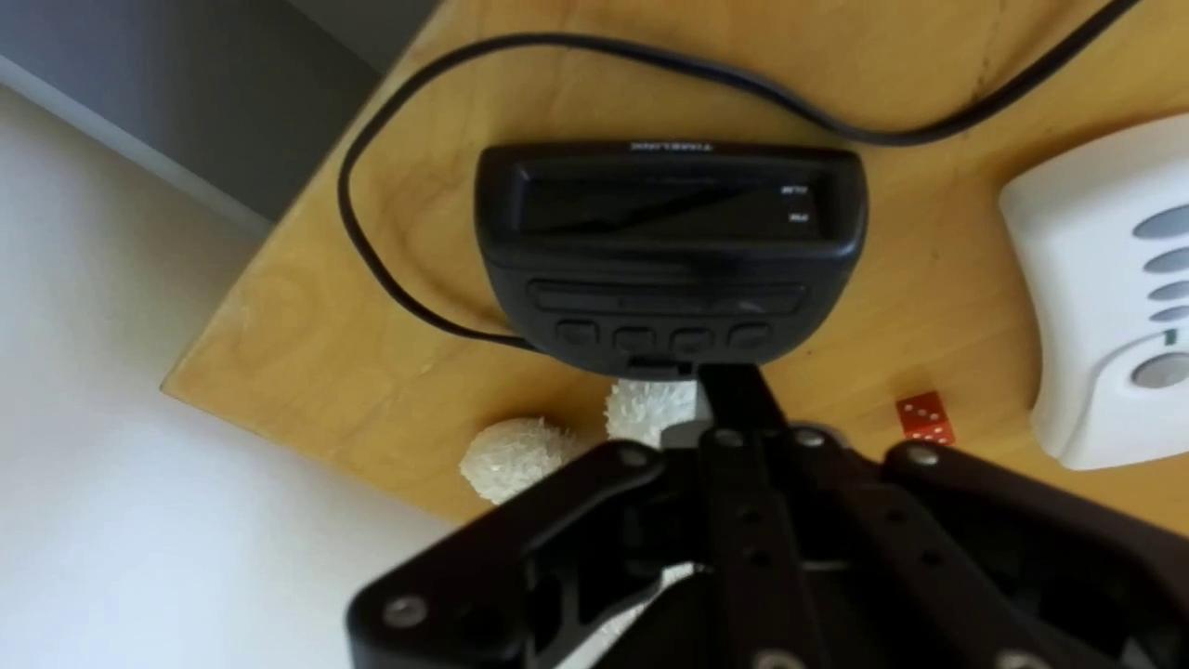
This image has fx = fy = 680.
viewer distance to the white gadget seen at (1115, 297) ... 17.6 cm
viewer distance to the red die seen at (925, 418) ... 25.3 cm
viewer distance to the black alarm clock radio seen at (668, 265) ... 16.1 cm
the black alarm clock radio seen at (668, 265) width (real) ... 6.4 cm
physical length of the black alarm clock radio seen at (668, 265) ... 9.0 cm
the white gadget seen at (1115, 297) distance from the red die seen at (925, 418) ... 8.7 cm
